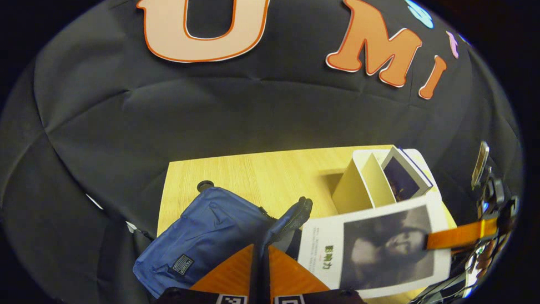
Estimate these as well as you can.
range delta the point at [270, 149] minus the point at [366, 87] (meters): 0.181
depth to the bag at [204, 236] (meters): 0.304
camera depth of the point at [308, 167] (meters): 0.648
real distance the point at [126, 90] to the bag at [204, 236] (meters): 0.466
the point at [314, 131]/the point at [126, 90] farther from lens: point at [314, 131]
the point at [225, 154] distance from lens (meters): 0.638
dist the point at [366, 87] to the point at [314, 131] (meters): 0.267
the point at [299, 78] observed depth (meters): 0.439
